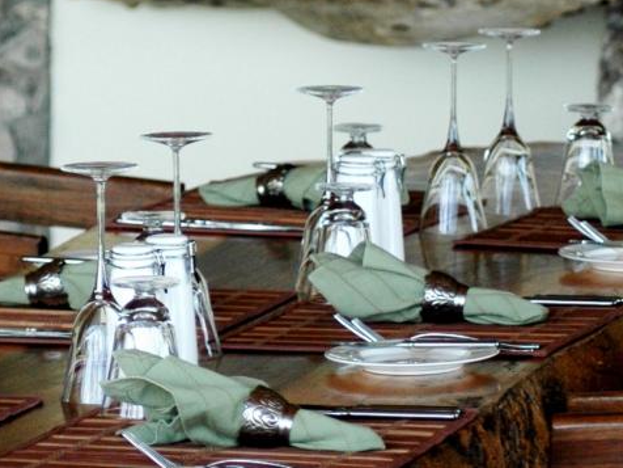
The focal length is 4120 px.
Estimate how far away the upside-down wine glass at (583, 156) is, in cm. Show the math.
Edge pixels: (573, 104), (562, 204)
Real span ≈ 12.1 cm
Apparent span = √((573 − 562)² + (204 − 104)²) = 101 px
Depth = focal length × real span / apparent span = 4120 × 12.1 / 101 = 493.6 cm
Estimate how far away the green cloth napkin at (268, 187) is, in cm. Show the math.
Edge pixels: (196, 188), (323, 188)
Real span ≈ 15.1 cm
Apparent span = 323 − 196 = 127 px
Depth = focal length × real span / apparent span = 4120 × 15.1 / 127 = 489.9 cm
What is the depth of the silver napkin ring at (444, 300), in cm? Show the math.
Edge pixels: (440, 270), (440, 323)
Real span ≈ 5.3 cm
Apparent span = 323 − 270 = 53 px
Depth = focal length × real span / apparent span = 4120 × 5.3 / 53 = 412.0 cm
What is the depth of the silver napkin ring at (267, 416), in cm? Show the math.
Edge pixels: (266, 386), (249, 447)
Real span ≈ 5.7 cm
Apparent span = √((266 − 249)² + (447 − 386)²) = 63 px
Depth = focal length × real span / apparent span = 4120 × 5.7 / 63 = 372.8 cm
